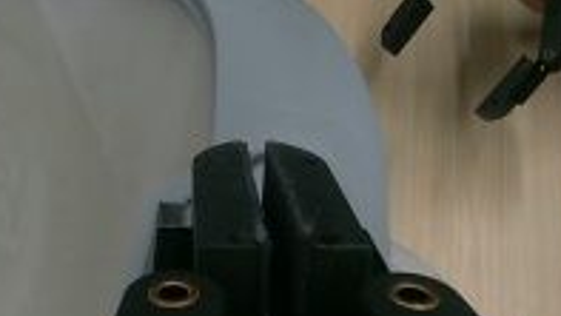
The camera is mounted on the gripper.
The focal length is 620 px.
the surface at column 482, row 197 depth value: 16.0 inches
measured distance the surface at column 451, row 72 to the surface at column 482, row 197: 4.0 inches
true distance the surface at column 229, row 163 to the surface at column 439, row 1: 17.3 inches
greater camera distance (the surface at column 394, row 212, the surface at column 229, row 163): the surface at column 394, row 212
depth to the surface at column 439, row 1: 19.6 inches
